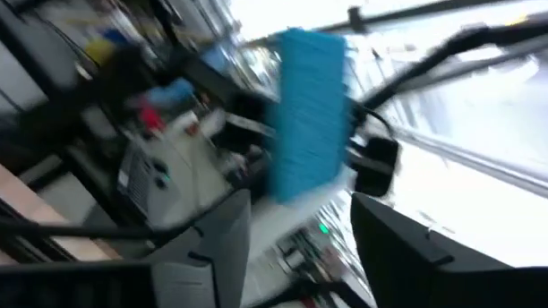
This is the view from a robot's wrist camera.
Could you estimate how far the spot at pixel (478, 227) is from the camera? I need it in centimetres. 264.9 cm.
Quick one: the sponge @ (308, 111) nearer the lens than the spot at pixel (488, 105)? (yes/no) Yes.
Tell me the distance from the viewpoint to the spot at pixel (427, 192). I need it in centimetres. 319.1 cm.
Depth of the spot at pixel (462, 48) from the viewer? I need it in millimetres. 597 mm.
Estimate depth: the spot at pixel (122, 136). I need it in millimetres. 989 mm.
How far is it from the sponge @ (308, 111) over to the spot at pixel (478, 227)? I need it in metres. 3.190 m.
